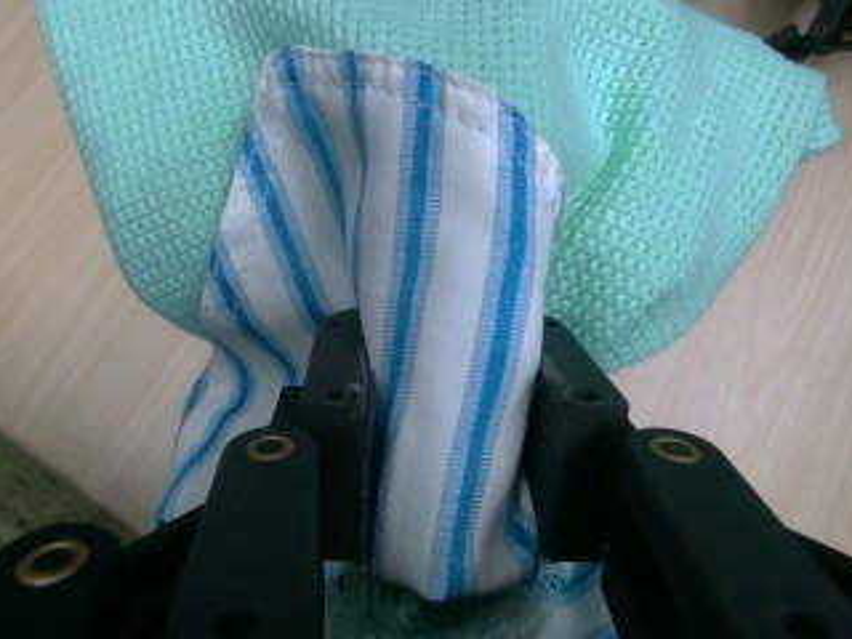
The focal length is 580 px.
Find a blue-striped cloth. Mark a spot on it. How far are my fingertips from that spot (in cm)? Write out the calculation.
Where the fingertips would meet: at (435, 358), depth ~ 11.4 cm
Blue-striped cloth: at (395, 201), depth ~ 8.1 cm
Forward = object depth - fingertip depth = 8.1 - 11.4 = -3.3 cm
Right of the fingertips ~ -0.8 cm
Down from the fingertips ~ -2.4 cm
Total distance = sqrt(forward**2 + right**2 + down**2) = sqrt((-3.3)**2 + (-0.8)**2 + (-2.4)**2) = 4.2 cm
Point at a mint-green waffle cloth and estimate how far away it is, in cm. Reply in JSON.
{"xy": [635, 70], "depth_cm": 9.8}
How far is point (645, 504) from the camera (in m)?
0.063
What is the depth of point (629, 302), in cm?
9.8
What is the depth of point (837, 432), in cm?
26.4
